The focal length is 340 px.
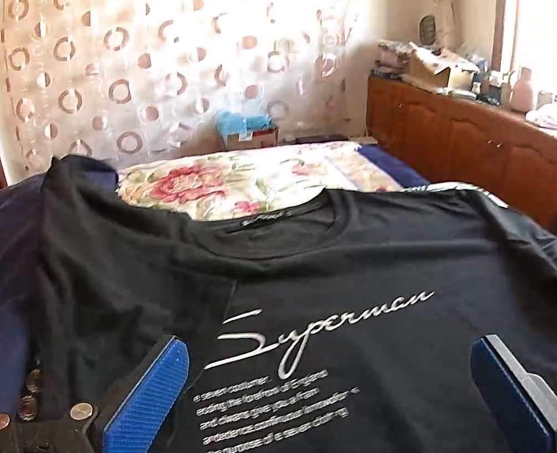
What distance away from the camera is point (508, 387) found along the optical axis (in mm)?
70

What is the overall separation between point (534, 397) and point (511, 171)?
58.24 inches

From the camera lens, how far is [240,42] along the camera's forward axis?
68.42 inches

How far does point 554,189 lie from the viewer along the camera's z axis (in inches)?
39.34

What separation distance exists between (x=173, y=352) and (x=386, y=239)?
276mm

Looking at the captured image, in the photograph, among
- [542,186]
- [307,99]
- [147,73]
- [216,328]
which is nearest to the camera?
[216,328]

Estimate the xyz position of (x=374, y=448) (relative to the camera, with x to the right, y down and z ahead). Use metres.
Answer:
(0.051, 0.126, 0.158)

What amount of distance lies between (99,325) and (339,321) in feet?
0.585

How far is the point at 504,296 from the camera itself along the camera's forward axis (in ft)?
0.823

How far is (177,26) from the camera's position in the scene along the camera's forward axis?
1590 mm

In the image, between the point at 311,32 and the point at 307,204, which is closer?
the point at 307,204

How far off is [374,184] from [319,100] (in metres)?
1.135

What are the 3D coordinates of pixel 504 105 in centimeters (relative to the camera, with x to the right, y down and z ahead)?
(110.2, -63.5, 136.0)

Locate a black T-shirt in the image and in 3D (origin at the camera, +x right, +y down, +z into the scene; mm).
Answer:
(337, 426), at (31, 118, 175)

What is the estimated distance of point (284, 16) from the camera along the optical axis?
171.0cm

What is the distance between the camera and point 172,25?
1.578 metres

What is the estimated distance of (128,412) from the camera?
7.3 centimetres

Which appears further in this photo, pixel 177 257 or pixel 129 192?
pixel 129 192
